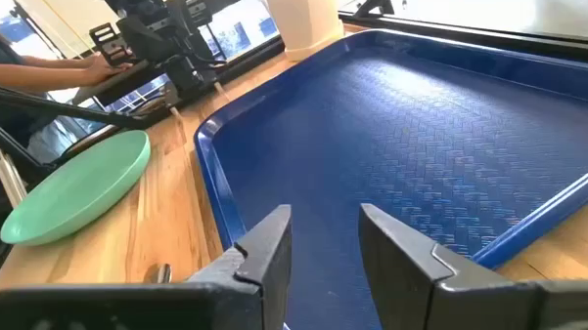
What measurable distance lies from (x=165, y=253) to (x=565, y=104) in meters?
0.42

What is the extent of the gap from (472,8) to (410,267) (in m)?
0.56

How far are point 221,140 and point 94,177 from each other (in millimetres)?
282

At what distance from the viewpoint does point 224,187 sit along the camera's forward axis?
0.39 m

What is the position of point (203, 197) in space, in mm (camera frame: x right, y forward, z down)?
(-116, 406, 42)

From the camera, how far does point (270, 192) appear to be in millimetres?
357

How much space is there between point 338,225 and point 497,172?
14.0 cm

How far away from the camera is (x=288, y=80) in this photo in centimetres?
55.0

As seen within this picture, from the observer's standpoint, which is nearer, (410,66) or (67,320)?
(67,320)

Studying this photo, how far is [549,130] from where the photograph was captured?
268 millimetres

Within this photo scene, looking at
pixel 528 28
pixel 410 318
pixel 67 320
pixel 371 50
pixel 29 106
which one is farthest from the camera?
pixel 29 106

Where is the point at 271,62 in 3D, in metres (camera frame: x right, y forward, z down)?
(-0.050, 0.699, -0.226)

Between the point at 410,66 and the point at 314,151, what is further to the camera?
the point at 410,66

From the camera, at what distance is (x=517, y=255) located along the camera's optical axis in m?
0.20

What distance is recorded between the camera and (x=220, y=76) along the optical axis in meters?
0.71

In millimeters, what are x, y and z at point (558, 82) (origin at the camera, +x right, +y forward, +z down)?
(247, 291, -77)

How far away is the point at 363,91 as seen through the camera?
0.44 m

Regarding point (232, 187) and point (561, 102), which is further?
point (232, 187)

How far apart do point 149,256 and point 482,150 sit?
0.36 metres

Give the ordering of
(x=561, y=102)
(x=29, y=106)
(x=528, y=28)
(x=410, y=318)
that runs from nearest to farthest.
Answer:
(x=410, y=318)
(x=561, y=102)
(x=528, y=28)
(x=29, y=106)

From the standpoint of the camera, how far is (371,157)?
33.3cm

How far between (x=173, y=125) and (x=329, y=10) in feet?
1.23

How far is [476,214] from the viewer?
239mm
